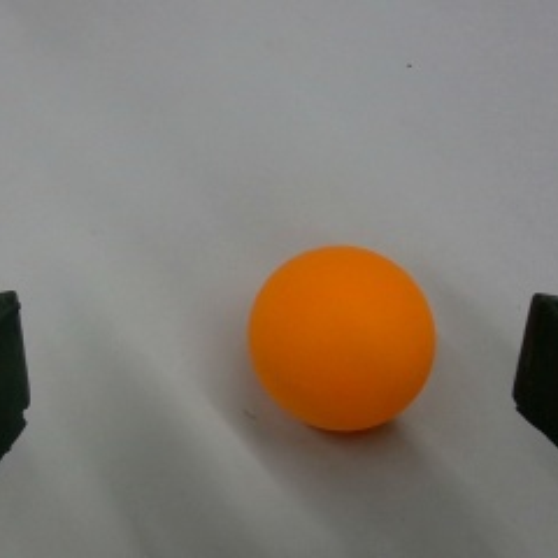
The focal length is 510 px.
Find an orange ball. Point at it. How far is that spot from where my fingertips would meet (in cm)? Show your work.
Where the fingertips would meet: at (266, 317), depth ≈ 11.2 cm
Orange ball: at (340, 338), depth ≈ 9.5 cm
Forward = object depth − fingertip depth = 9.5 − 11.2 = -1.7 cm
Right of the fingertips ≈ 1.3 cm
Down from the fingertips ≈ 0.3 cm
Straight-line distance = √(forward² + right² + down²) = √((-1.7)² + 1.3² + 0.3²) = 2.2 cm
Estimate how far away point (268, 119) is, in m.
0.163
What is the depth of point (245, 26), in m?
0.184
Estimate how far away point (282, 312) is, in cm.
10.3
